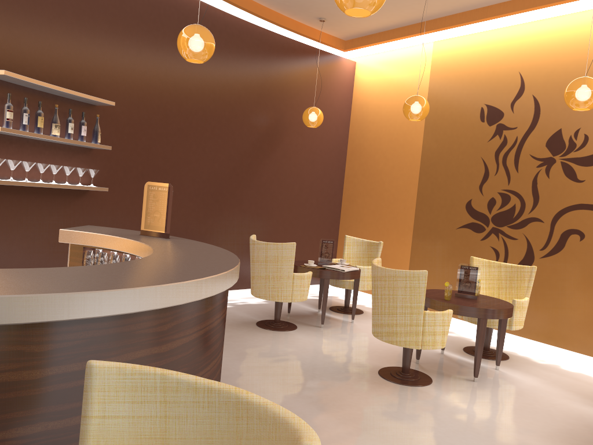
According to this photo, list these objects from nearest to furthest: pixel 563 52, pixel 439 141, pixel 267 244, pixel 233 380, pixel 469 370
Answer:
1. pixel 233 380
2. pixel 469 370
3. pixel 267 244
4. pixel 563 52
5. pixel 439 141

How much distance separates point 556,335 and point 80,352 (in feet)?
18.0

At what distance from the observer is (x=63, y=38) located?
4856mm

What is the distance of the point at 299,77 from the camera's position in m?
7.72

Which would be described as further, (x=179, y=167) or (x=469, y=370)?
(x=179, y=167)

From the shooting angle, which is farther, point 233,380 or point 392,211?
point 392,211

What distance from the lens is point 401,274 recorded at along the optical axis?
13.8 ft

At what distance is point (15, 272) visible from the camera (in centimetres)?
206

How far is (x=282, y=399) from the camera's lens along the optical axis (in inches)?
150

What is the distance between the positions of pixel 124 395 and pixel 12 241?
3.80 m

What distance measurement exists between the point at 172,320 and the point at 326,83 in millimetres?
6489

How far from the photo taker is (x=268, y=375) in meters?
4.30

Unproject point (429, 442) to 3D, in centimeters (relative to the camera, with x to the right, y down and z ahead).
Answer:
(87, 143, 335)

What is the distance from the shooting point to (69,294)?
1806mm

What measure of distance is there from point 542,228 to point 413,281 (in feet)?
8.77

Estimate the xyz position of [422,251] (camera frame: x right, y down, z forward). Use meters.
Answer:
(1.79, 0.41, 7.28)

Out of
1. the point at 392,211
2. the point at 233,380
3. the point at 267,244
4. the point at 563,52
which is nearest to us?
the point at 233,380

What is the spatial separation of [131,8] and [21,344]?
4.74 metres

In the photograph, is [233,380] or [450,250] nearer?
[233,380]

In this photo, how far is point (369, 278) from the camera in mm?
6840

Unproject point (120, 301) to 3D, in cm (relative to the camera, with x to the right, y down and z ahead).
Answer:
(-67, 30, 195)

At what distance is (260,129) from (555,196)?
153 inches

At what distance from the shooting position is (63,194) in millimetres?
5058
